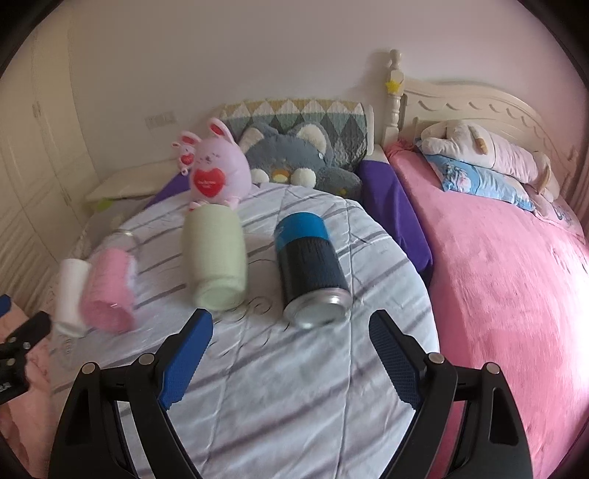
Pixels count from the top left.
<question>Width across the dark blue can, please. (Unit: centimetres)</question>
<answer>5.7 centimetres</answer>
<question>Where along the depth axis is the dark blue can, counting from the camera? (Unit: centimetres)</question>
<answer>18.5 centimetres</answer>
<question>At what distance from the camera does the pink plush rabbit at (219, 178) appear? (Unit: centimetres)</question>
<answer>34.1 centimetres</answer>
